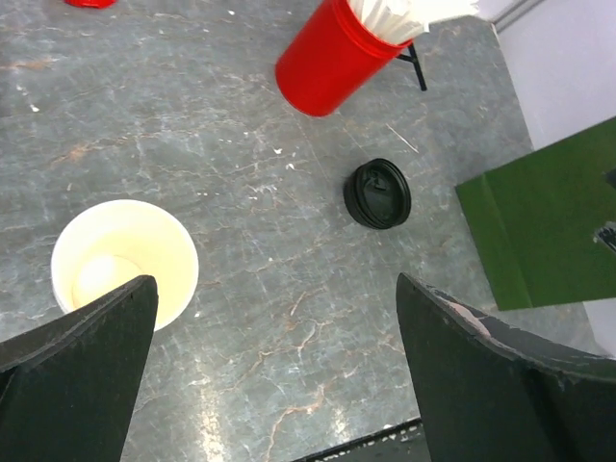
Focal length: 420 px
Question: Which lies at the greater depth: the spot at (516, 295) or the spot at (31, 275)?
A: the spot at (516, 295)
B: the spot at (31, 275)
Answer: A

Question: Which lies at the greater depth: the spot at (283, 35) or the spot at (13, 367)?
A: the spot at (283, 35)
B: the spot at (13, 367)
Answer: A

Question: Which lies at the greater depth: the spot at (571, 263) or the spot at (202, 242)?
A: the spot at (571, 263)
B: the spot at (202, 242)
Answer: A

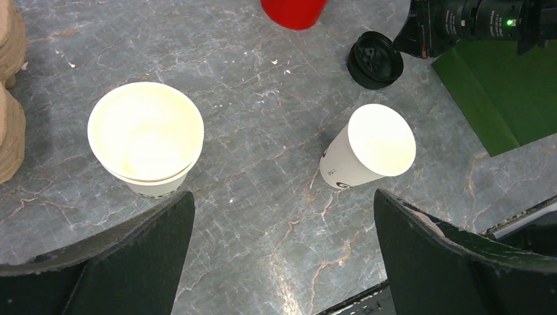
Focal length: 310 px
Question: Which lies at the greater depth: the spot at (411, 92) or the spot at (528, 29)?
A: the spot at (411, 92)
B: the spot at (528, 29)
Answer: A

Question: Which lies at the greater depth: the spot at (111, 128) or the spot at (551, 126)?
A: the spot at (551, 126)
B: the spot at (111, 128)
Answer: A

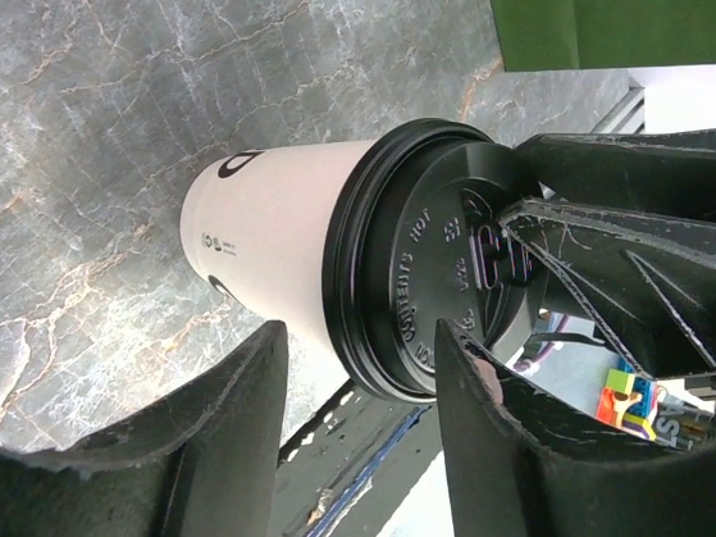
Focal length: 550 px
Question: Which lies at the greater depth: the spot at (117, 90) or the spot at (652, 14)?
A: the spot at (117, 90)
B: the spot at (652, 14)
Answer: B

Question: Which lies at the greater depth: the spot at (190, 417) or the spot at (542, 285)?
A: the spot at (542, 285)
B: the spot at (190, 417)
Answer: A

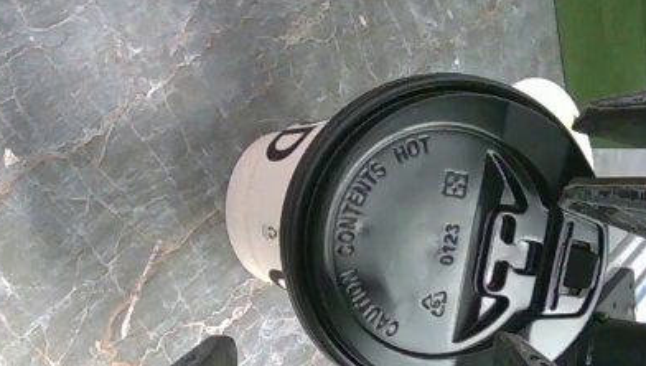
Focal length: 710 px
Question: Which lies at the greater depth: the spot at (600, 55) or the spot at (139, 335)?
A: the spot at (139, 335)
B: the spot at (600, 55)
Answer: B

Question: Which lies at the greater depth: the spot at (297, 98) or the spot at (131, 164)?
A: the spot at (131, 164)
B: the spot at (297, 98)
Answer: B

